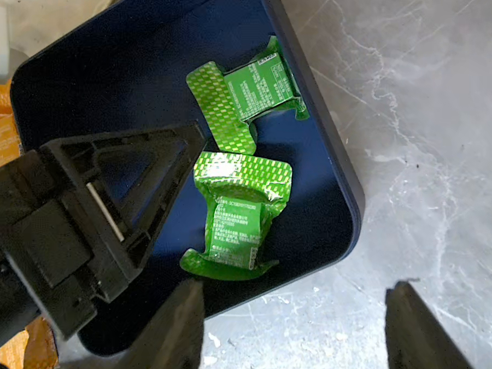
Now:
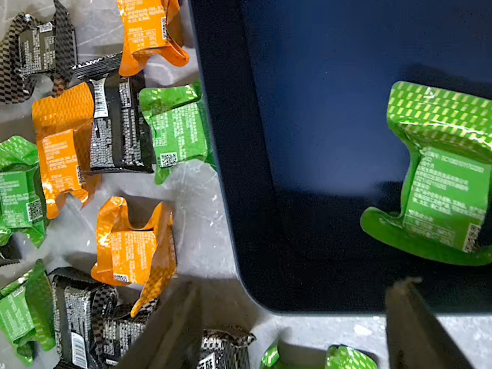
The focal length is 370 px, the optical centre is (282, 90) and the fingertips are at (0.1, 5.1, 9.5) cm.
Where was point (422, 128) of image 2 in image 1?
[216, 184]
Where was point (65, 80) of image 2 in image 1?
out of view
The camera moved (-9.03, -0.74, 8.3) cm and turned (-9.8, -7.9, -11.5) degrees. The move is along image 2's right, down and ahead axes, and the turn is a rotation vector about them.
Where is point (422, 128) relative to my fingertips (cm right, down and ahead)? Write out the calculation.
In image 1: (216, 184)
Lens distortion: small
With the camera's turn undone = (216, 184) rotated by (9.8, 7.9, 11.5) degrees = (258, 109)
Parallax in x = 258 - 422 = -164 px
Pixels from centre = 258 - 282 = -24 px
Depth = (focal length × move right - pixels from centre × move ahead) / parallax = (370 × (-9.03) - (-24) × 8.3) / (-164) = (-3341.1 - (-199.2)) / (-164) = -3141.9 / (-164) = 19.2 cm
Right of the camera = (x - centre x) × depth / focal length = (422 - 282) × 19.2 / 370 = 7.3 cm
Down from the camera = (y - centre y) × depth / focal length = (128 - 90) × 19.2 / 370 = 2.0 cm
From the fingertips = (right, down, depth) - fingertips = (7.3, 2.0, 19.2) - (0.1, 5.1, 9.5) = (7.2, -3.1, 9.7) cm
Between the fingers? no
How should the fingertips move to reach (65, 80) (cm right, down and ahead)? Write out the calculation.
In image 1: out of view, so can't triangulate
Depth by eye ≈ 28.5 cm
Right of the camera ≈ -16.9 cm
Down from the camera ≈ -0.7 cm
From the fingertips = (right, down, depth) - fingertips = (-16.9, -0.7, 28.5) - (0.1, 5.1, 9.5) = (-17.0, -5.8, 19.0) cm
Between the fingers? no
